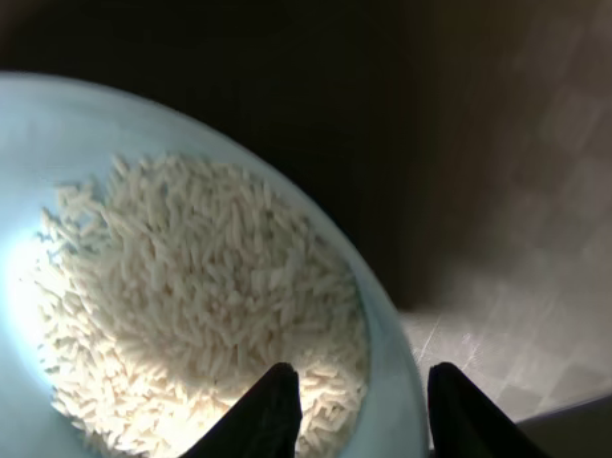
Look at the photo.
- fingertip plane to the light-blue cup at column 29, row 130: 0.6 in
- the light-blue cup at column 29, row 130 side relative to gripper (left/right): left
